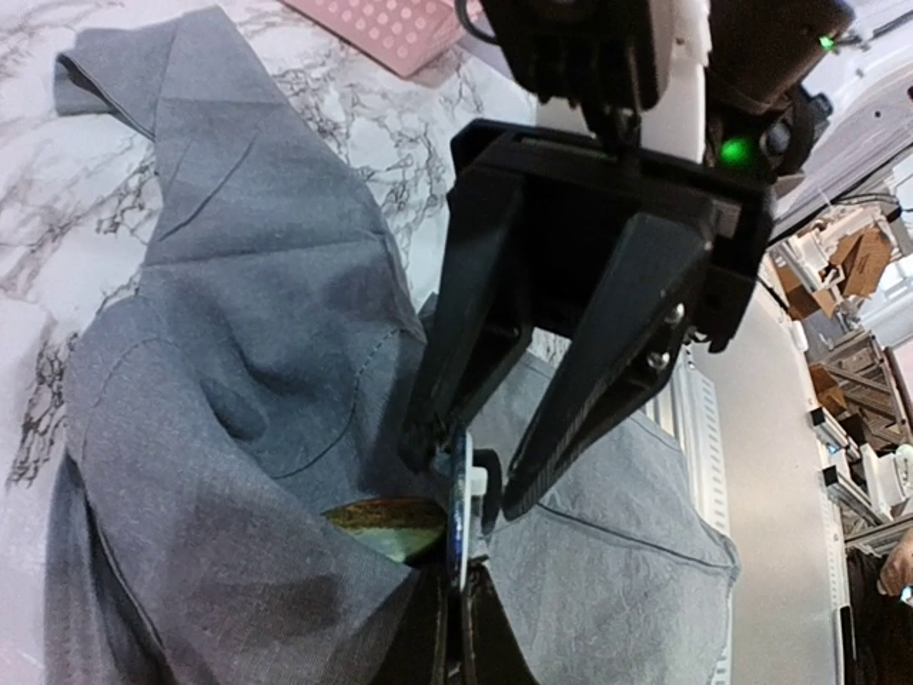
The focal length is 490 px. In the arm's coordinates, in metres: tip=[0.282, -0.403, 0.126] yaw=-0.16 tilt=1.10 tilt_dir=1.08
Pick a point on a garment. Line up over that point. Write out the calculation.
Garment: pixel (236, 393)
Where the gripper would land: (305, 590)
Offset right in the image ≈ -0.043 m
Offset up in the image ≈ 0.070 m
Image right, in the arm's axes = (cos(yaw), sin(yaw)) = (cos(-0.16), sin(-0.16)) = (0.987, -0.159)
Image up, in the arm's axes = (-sin(yaw), cos(yaw)) = (0.159, 0.987)
Move = offset right × image right + offset up × image up = -0.043 × (0.987, -0.159) + 0.070 × (0.159, 0.987) = (-0.031, 0.076) m
Target = tip + move = (0.282, -0.403) + (-0.031, 0.076) = (0.251, -0.327) m
Distance to move = √((-0.031)² + 0.076²) = 0.082 m
Lined up to begin with (within 0.02 m)? 0.082 ≥ 0.02, so no
